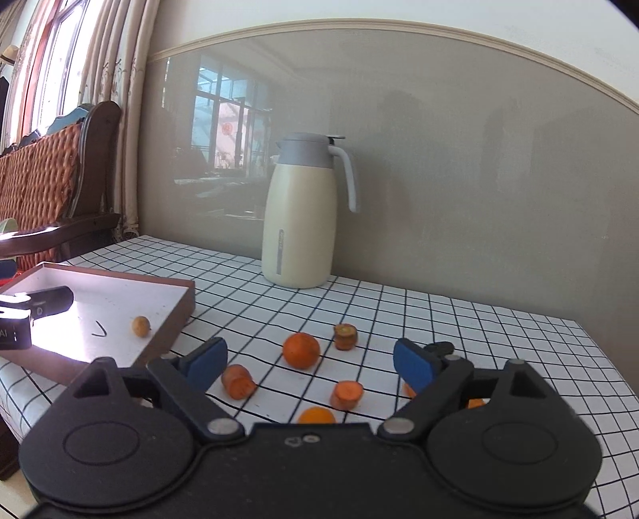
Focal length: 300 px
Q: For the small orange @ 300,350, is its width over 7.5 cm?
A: no
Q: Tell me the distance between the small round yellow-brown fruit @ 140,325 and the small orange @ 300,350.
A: 19.8 cm
